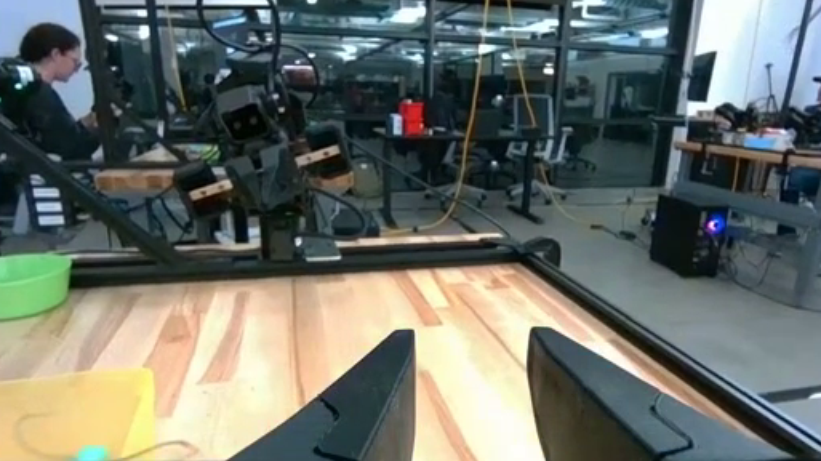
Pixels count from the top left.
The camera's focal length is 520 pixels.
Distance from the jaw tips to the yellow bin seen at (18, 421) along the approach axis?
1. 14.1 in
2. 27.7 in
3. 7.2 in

3

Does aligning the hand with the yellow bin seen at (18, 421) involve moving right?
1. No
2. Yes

1

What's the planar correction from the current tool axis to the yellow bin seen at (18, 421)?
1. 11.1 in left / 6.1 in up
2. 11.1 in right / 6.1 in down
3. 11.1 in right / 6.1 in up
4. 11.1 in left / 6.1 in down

4

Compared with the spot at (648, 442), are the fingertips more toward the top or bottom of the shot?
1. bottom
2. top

2

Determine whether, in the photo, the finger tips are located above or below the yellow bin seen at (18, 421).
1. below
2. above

2

